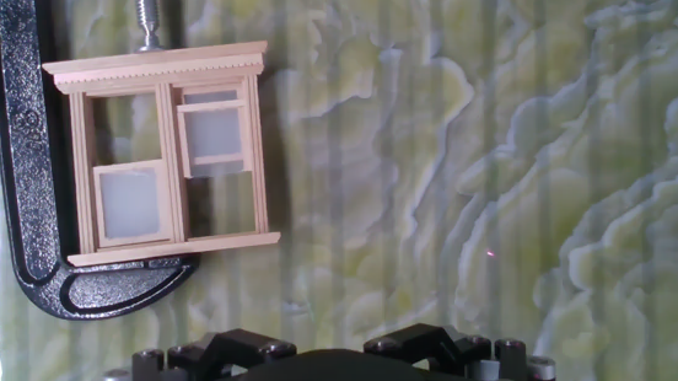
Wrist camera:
distance the black C-shaped clamp at (28, 182) and the point at (483, 4)
I need it in centimeters.
Answer: 36.5 cm.
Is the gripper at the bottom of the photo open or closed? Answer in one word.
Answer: Open
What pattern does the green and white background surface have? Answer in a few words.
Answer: Wavy, marble-like swirls
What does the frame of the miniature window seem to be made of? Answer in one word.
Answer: Wood
From the camera, how far is the black C-shaped clamp at (28, 182) in centimeters?
Answer: 40.9 cm.
